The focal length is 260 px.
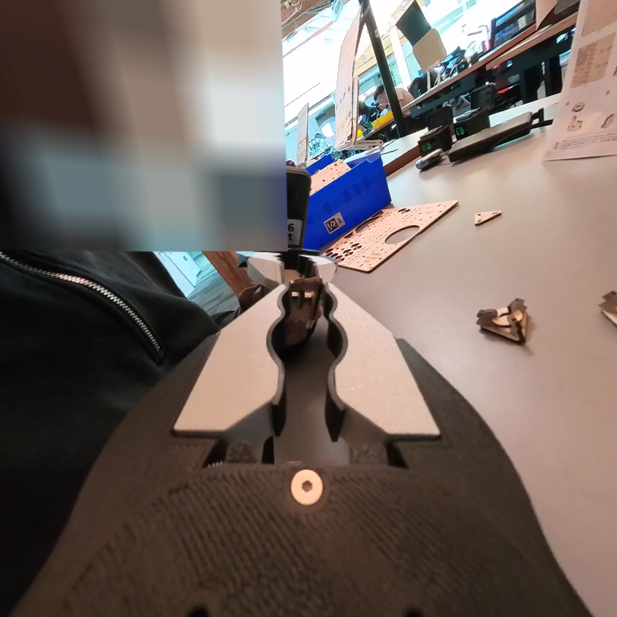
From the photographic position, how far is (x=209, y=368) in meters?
0.081

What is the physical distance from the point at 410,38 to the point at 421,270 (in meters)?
2.986

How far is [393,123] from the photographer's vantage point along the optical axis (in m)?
3.892

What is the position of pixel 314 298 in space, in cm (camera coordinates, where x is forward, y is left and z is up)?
(15.3, -0.4, 0.6)

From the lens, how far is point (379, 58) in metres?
1.340

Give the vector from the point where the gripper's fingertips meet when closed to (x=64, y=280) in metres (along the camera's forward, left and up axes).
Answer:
(0.024, 0.167, 0.005)

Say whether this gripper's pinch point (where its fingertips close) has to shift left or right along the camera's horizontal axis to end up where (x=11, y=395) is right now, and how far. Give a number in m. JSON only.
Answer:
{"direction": "left", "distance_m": 0.151}

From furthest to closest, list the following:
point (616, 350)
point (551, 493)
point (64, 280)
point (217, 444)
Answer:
point (64, 280), point (616, 350), point (551, 493), point (217, 444)

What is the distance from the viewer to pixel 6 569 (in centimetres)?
10.2

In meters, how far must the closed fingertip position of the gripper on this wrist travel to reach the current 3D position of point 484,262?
0.203

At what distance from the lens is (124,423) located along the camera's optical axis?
6.5 centimetres

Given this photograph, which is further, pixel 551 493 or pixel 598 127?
pixel 598 127

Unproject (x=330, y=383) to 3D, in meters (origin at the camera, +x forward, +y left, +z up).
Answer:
(0.075, -0.006, -0.022)

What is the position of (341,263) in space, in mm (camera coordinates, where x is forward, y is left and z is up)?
(427, -54, 73)

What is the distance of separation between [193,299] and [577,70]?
4.503 metres

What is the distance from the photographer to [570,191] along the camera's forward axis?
0.273m

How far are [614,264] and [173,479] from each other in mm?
283

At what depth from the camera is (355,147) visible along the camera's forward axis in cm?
120.8

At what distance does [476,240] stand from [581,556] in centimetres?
27.0

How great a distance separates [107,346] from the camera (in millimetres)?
186

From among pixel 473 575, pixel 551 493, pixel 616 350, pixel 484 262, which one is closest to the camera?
pixel 473 575

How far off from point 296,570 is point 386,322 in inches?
9.21

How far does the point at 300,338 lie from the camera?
265 mm

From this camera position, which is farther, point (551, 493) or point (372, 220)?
point (372, 220)

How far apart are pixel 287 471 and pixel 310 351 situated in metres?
0.231

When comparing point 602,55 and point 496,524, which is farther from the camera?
point 602,55

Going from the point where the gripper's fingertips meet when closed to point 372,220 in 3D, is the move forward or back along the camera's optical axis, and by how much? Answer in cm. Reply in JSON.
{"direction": "forward", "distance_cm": 36.8}
